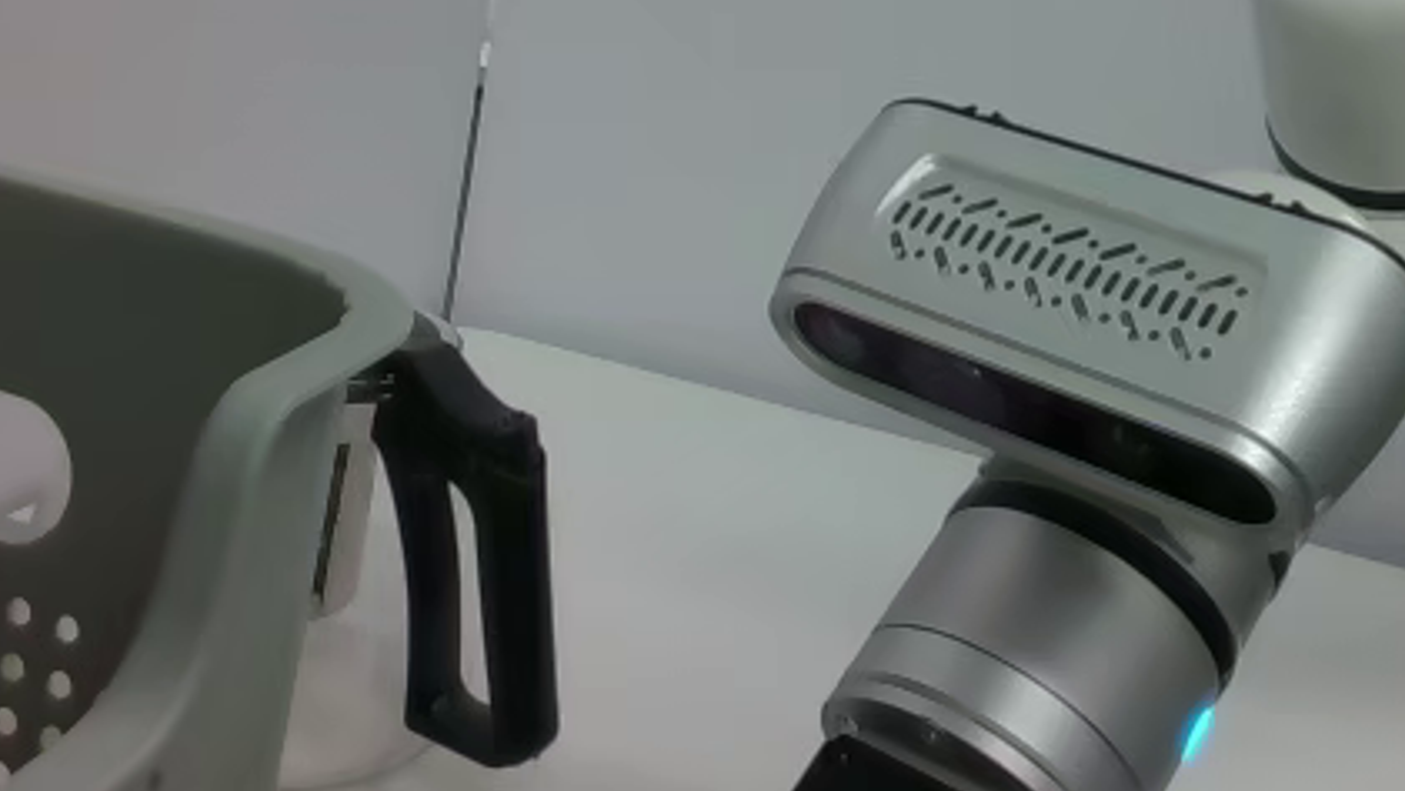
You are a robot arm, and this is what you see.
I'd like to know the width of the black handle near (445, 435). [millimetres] 40 millimetres
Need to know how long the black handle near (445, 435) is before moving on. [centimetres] 11.1 centimetres
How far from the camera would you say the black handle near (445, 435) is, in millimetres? 513 millimetres
